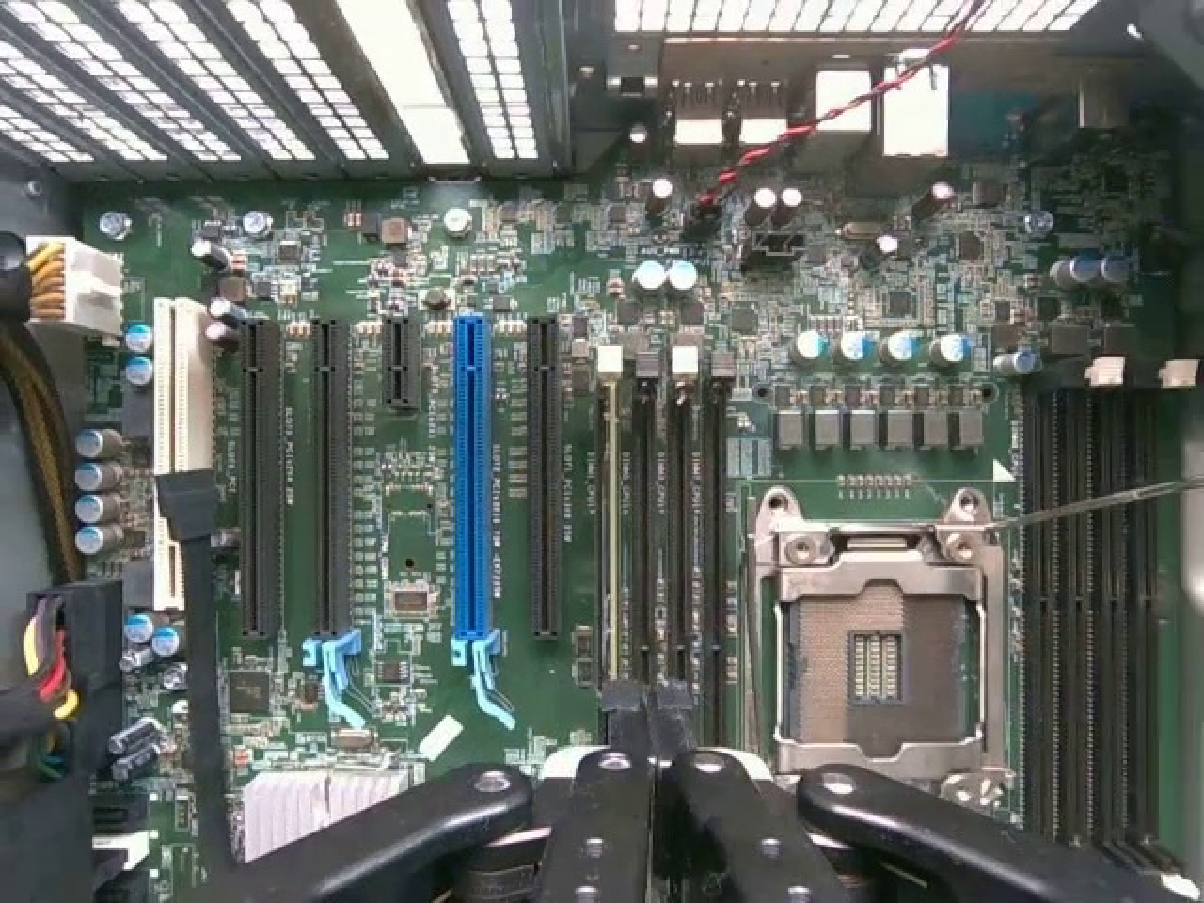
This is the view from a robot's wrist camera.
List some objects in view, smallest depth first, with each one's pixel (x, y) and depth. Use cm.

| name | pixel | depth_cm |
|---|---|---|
| black flat cable | [189, 501] | 19.5 |
| cylindrical capacitor | [659, 194] | 20.6 |
| cylindrical capacitor | [762, 202] | 20.6 |
| cylindrical capacitor | [939, 196] | 20.6 |
| cylindrical capacitor | [789, 202] | 20.6 |
| cylindrical capacitor | [91, 540] | 20.8 |
| cylindrical capacitor | [89, 476] | 20.8 |
| cylindrical capacitor | [140, 337] | 20.8 |
| cylindrical capacitor | [140, 371] | 20.8 |
| cylindrical capacitor | [91, 508] | 20.8 |
| cylindrical capacitor | [89, 443] | 20.8 |
| black RAM slot | [401, 339] | 20.9 |
| black PCIe slot | [544, 399] | 20.9 |
| cylindrical capacitor | [898, 348] | 20.9 |
| cylindrical capacitor | [215, 256] | 20.9 |
| cylindrical capacitor | [947, 350] | 20.9 |
| cylindrical capacitor | [849, 348] | 21.0 |
| black PCIe slot | [260, 450] | 21.1 |
| black PCIe slot | [332, 427] | 21.1 |
| cylindrical capacitor | [143, 730] | 21.1 |

